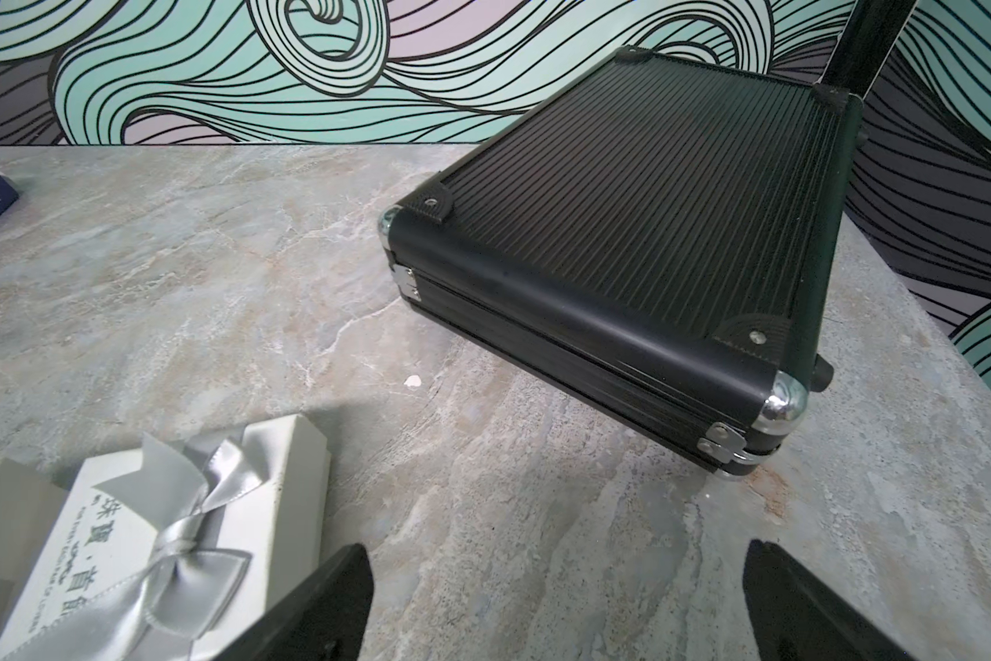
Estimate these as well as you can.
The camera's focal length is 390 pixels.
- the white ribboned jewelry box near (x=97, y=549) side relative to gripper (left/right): left
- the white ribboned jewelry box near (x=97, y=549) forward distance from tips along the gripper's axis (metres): 0.019
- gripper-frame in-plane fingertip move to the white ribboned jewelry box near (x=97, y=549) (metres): left 0.143; down 0.020
